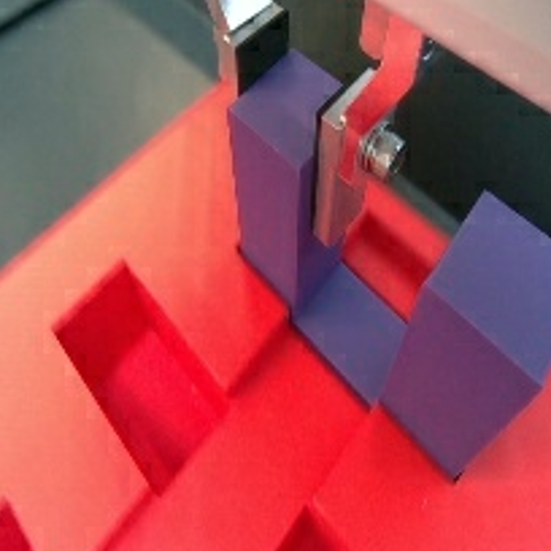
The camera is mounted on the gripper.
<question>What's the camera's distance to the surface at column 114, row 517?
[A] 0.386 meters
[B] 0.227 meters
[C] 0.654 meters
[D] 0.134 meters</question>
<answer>[D] 0.134 meters</answer>
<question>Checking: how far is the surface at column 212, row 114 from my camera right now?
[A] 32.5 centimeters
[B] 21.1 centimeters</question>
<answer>[B] 21.1 centimeters</answer>
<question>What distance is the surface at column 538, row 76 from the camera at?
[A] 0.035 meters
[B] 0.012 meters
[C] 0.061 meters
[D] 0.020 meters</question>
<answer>[C] 0.061 meters</answer>
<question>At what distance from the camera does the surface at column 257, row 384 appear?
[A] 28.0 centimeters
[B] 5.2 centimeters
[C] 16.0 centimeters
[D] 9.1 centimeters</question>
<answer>[C] 16.0 centimeters</answer>
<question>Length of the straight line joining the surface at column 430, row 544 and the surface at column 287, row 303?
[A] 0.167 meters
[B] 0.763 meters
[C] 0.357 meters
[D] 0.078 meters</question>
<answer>[D] 0.078 meters</answer>
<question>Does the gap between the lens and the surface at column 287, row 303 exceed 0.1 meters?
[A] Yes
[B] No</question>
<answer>[A] Yes</answer>
